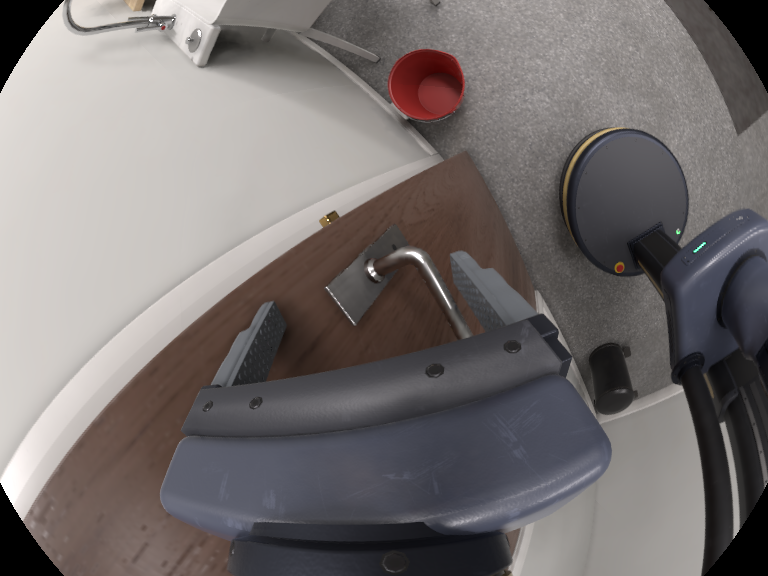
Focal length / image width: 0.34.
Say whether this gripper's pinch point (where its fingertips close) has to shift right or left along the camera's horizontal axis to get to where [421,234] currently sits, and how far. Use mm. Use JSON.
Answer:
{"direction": "right", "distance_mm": 67}

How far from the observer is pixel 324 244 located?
222 millimetres

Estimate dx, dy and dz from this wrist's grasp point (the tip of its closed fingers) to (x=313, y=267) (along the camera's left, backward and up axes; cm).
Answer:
(4.4, -5.0, 1.9)

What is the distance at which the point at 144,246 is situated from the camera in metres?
0.203

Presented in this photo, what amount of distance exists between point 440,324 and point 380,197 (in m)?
0.181

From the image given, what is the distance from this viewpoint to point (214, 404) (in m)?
0.064

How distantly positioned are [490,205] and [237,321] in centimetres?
98.0

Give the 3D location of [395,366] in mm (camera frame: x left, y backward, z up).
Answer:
(-3, -65, -20)

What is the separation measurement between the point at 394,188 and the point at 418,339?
212 millimetres

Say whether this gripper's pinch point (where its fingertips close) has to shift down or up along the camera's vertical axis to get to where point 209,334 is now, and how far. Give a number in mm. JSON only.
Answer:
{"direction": "down", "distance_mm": 25}

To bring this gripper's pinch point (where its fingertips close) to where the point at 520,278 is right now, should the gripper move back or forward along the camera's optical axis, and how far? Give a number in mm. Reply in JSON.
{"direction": "forward", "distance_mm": 772}

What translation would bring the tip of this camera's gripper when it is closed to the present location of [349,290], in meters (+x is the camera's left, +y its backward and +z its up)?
(0.017, -0.066, 0.000)

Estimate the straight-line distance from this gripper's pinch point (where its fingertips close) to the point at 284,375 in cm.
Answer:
7.8

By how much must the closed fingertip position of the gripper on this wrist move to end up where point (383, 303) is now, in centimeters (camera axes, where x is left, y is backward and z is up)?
(-1.3, -10.2, -1.3)

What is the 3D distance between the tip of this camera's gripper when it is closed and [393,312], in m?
0.114

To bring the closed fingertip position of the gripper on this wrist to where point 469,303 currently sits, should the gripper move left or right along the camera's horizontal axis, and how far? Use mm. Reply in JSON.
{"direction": "right", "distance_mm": 57}

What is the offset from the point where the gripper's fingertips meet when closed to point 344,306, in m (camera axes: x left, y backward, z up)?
(0.019, -0.056, -0.013)

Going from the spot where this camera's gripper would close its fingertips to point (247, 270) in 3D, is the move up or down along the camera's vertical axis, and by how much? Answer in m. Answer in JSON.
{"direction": "up", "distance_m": 0.023}

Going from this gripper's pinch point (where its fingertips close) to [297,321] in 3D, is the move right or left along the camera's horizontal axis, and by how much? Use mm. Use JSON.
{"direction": "left", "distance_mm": 49}

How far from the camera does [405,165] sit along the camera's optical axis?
720 millimetres
